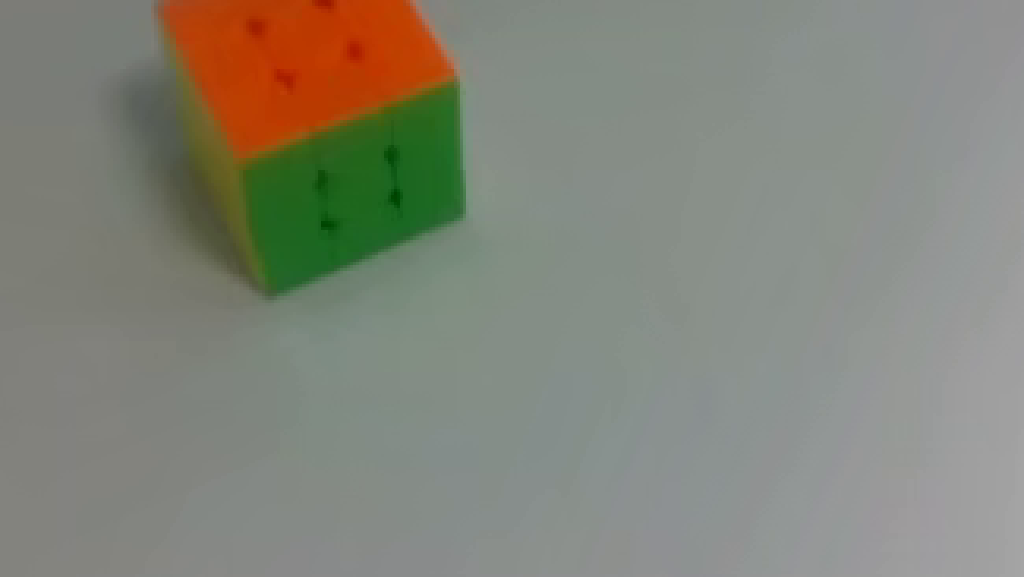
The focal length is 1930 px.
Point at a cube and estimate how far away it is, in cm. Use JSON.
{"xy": [313, 74], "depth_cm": 43.6}
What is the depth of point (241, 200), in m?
0.433
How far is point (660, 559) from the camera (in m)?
0.414
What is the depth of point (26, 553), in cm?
42.1
